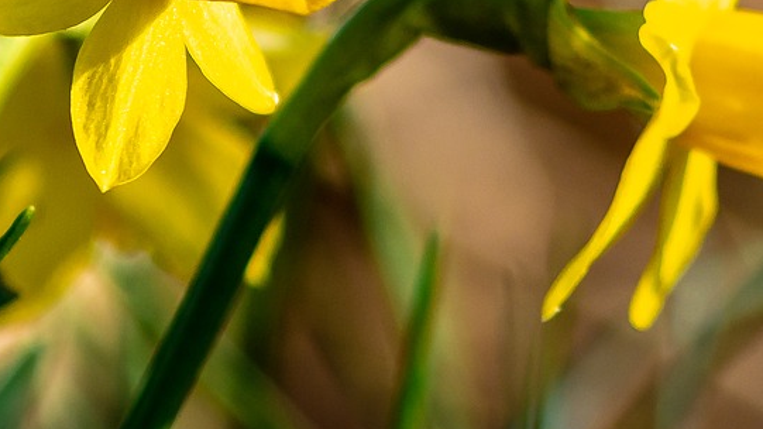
What is the maximum extent of the daffodil petal at (621, 201)?
25 millimeters
